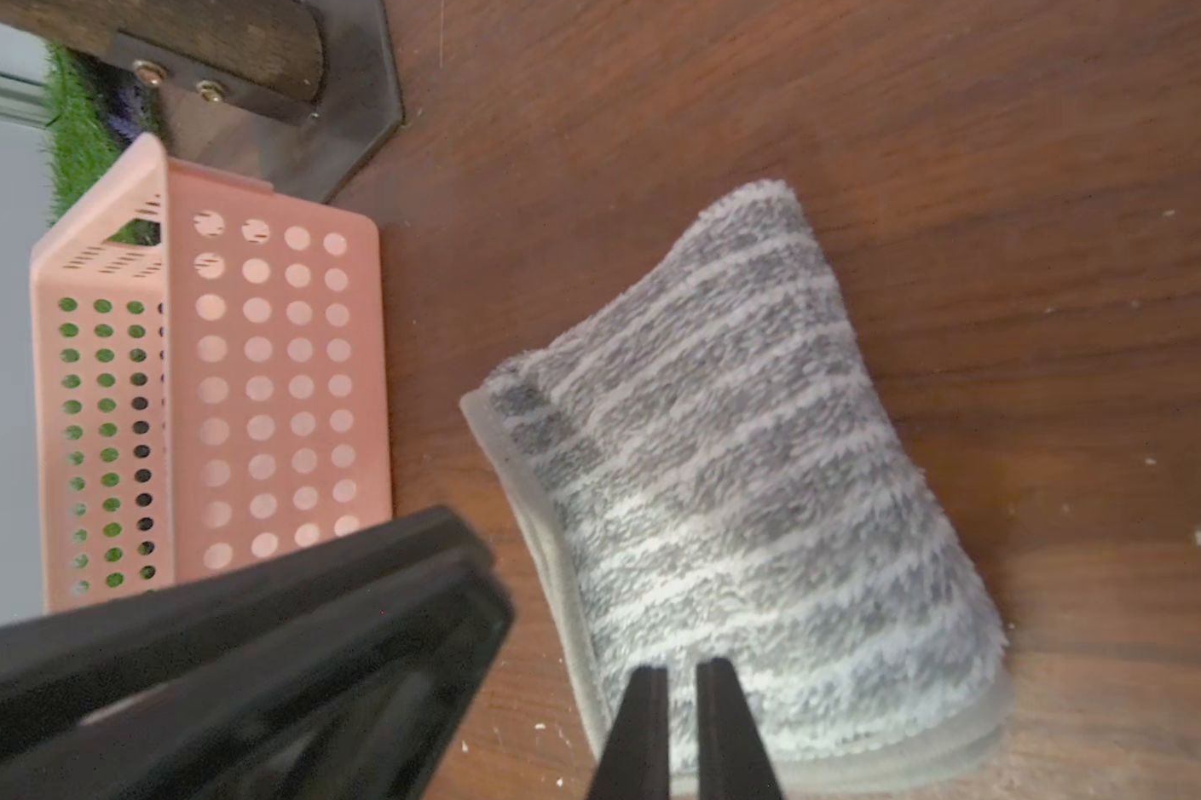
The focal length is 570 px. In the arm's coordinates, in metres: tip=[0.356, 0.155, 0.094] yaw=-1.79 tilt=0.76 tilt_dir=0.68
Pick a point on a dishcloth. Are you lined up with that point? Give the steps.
Dishcloth: at (750, 490)
Where the gripper would land, going straight down: (765, 610)
Gap right in the picture ≈ -0.004 m
Gap up in the picture ≈ 0.025 m
Picture right, in the arm's axes = (cos(yaw), sin(yaw)) = (cos(-1.79), sin(-1.79)) = (-0.217, -0.976)
Picture up, in the arm's axes = (-sin(yaw), cos(yaw)) = (0.976, -0.217)
Move = gap right × picture right + gap up × picture up = -0.004 × (-0.217, -0.976) + 0.025 × (0.976, -0.217) = (0.025, -0.002) m
Target = tip + move = (0.356, 0.155) + (0.025, -0.002) = (0.381, 0.153) m
Distance to move = √(0.025² + (-0.002)²) = 0.025 m
Lined up (within 0.02 m)? 0.025 ≥ 0.02, so no
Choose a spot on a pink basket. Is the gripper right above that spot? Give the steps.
Pink basket: at (264, 385)
Where the gripper would land, going straight down: (765, 610)
Gap right in the picture ≈ -0.208 m
Gap up in the picture ≈ 0.041 m
Picture right, in the arm's axes = (cos(yaw), sin(yaw)) = (cos(-1.79), sin(-1.79)) = (-0.217, -0.976)
Picture up, in the arm's axes = (-sin(yaw), cos(yaw)) = (0.976, -0.217)
Move = gap right × picture right + gap up × picture up = -0.208 × (-0.217, -0.976) + 0.041 × (0.976, -0.217) = (0.085, 0.194) m
Target = tip + move = (0.356, 0.155) + (0.085, 0.194) = (0.441, 0.349) m
Distance to move = √(0.085² + 0.194²) = 0.212 m
Lined up (within 0.02 m)? 0.212 ≥ 0.02, so no
